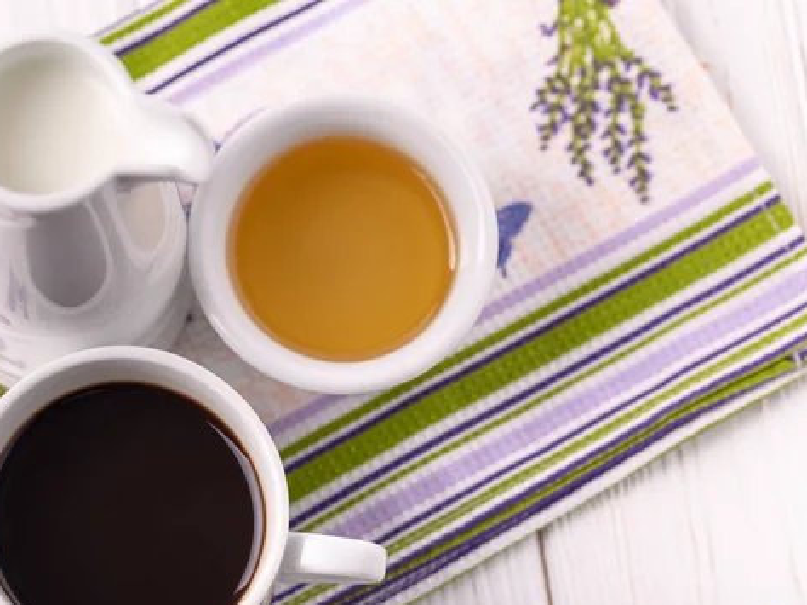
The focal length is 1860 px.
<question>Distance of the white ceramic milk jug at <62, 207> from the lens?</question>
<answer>441 mm</answer>
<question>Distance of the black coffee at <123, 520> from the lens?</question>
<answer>490 mm</answer>
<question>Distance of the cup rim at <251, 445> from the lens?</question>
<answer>481 mm</answer>
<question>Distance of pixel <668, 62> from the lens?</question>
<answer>563 mm</answer>
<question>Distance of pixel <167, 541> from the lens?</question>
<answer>490 mm</answer>
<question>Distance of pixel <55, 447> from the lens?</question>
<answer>488 mm</answer>
